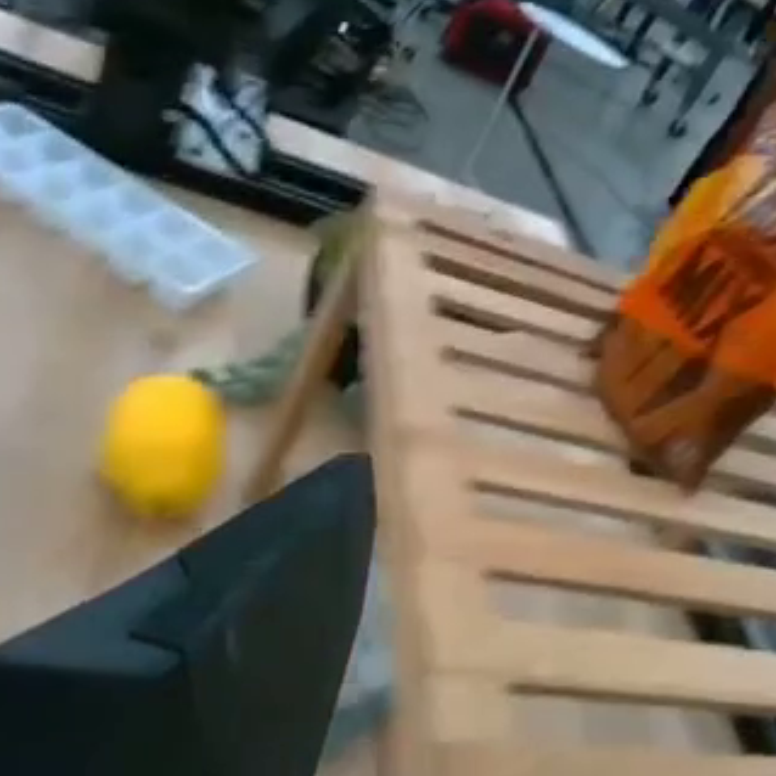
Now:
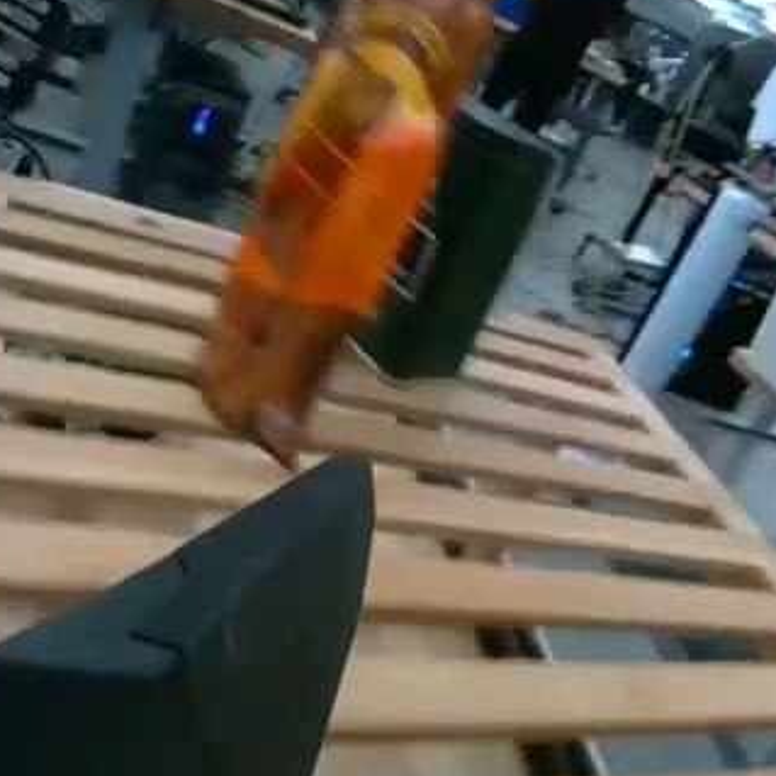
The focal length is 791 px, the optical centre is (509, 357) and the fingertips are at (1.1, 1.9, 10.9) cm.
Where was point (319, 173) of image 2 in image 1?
[752, 273]
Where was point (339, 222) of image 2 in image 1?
[770, 314]
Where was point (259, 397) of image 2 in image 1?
[674, 433]
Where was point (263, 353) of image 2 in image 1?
[686, 399]
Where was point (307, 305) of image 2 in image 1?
[734, 373]
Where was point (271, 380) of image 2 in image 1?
[690, 422]
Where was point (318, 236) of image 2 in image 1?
[746, 320]
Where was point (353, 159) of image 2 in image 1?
out of view
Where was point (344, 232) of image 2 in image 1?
[775, 323]
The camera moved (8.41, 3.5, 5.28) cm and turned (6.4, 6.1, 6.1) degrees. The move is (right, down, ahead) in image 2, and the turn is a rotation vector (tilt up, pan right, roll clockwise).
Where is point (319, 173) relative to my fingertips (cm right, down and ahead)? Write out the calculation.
Match in image 1: (752, 273)
Lens distortion: small
Corrected for the turn = (752, 273) rotated by (-6.4, -6.1, -6.1) degrees = (656, 343)
Parallax in x = 656 − 319 = 337 px
Pixels from centre = 656 − 509 = 147 px
Depth = (focal length × move right − pixels from centre × move ahead) / parallax = (791 × 8.41 − 147 × 5.28) / 337 = (6652.31 − 776.16) / 337 = 5876.15 / 337 = 17.4 cm
Right of the camera = (x − centre x) × depth / focal length = (319 − 509) × 17.4 / 791 = -4.2 cm
Down from the camera = (y − centre y) × depth / focal length = (173 − 357) × 17.4 / 791 = -4.0 cm
Offset = (right, down, depth) − fingertips = (-4.2, -4.0, 17.4) − (1.1, 1.9, 10.9) = (-5.3, -5.9, 6.5) cm
Would closing now pinch that exact spot? no
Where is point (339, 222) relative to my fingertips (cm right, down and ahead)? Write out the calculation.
Match in image 1: (770, 314)
Lens distortion: small
Corrected for the turn = (770, 314) rotated by (-6.4, -6.1, -6.1) degrees = (678, 380)
Parallax in x = 678 − 339 = 339 px
Pixels from centre = 678 − 509 = 169 px
Depth = (focal length × move right − pixels from centre × move ahead) / parallax = (791 × 8.41 − 169 × 5.28) / 339 = (6652.31 − 892.32) / 339 = 5759.99 / 339 = 17.0 cm
Right of the camera = (x − centre x) × depth / focal length = (339 − 509) × 17.0 / 791 = -3.7 cm
Down from the camera = (y − centre y) × depth / focal length = (222 − 357) × 17.0 / 791 = -2.9 cm
Offset = (right, down, depth) − fingertips = (-3.7, -2.9, 17.0) − (1.1, 1.9, 10.9) = (-4.8, -4.8, 6.1) cm
Would closing now pinch that exact spot? no
